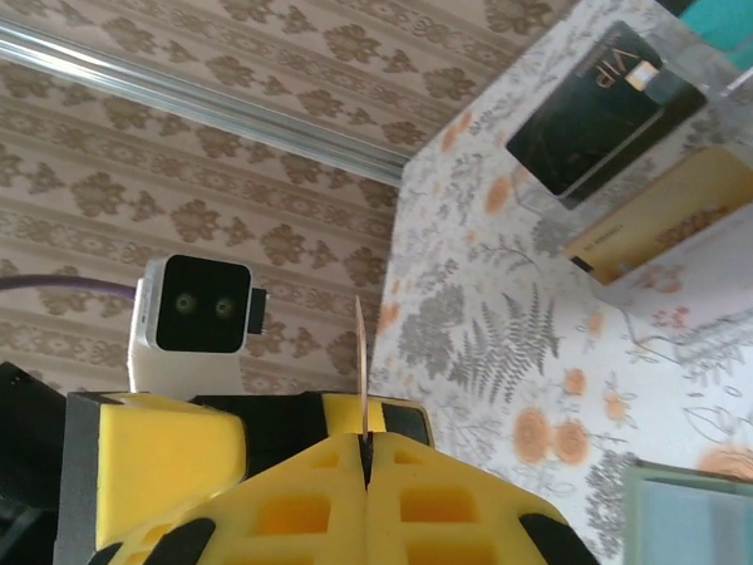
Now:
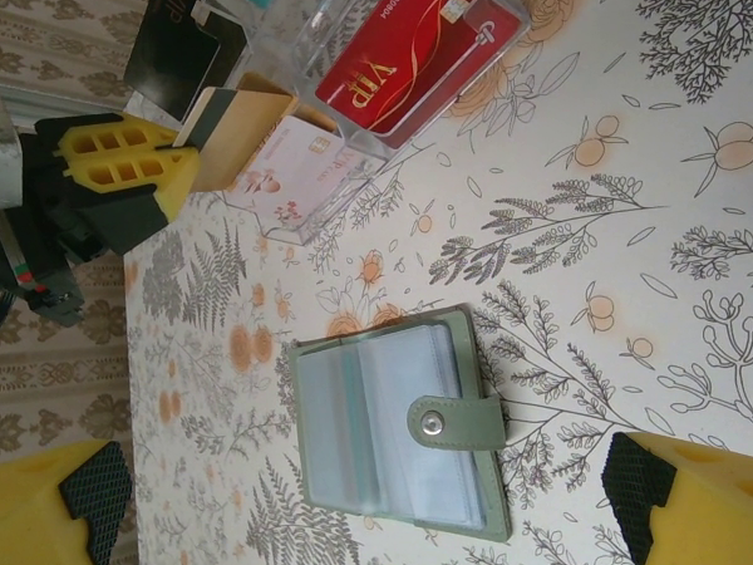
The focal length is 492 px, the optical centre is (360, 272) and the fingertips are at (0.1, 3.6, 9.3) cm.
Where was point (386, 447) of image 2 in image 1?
out of view
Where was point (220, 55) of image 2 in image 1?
[658, 122]
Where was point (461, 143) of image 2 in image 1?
out of view
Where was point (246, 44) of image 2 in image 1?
[701, 111]
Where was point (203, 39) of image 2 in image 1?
[637, 104]
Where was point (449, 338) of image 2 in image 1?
out of view
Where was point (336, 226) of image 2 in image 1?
[744, 334]
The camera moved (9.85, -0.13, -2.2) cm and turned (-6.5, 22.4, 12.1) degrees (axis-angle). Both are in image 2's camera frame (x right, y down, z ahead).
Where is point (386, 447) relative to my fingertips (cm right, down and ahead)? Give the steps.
Same point in image 1: out of view, so can't triangulate
Depth by eye ≈ 26.1 cm
Right of the camera = (x - centre x) · depth / focal length = (386 - 360) · 26.1 / 492 = 1.4 cm
Down from the camera = (y - centre y) · depth / focal length = (447 - 272) · 26.1 / 492 = 9.3 cm
Offset = (right, down, depth) - fingertips = (1.4, 9.3, 26.1) - (0.1, 3.6, 9.3) = (1.3, 5.7, 16.8) cm
Would closing now pinch that exact spot? no
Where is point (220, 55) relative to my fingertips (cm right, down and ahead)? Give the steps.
Same point in image 1: (658, 122)
Lens distortion: small
Without the rotation = (658, 122) rotated by (6.5, -22.4, -12.1) degrees = (406, 46)
Parallax in x = 406 - 220 = 186 px
Pixels from centre = 406 - 360 = 46 px
Depth = (focal length · move right - pixels from centre · move ahead) / parallax = (492 · 9.85 - 46 · (-2.2)) / 186 = (4846.2 - (-101.2)) / 186 = 4947.4 / 186 = 26.6 cm
Right of the camera = (x - centre x) · depth / focal length = (220 - 360) · 26.6 / 492 = -7.6 cm
Down from the camera = (y - centre y) · depth / focal length = (55 - 272) · 26.6 / 492 = -11.7 cm
Offset = (right, down, depth) - fingertips = (-7.6, -11.7, 26.6) - (0.1, 3.6, 9.3) = (-7.7, -15.3, 17.3) cm
Would closing now pinch that exact spot? no
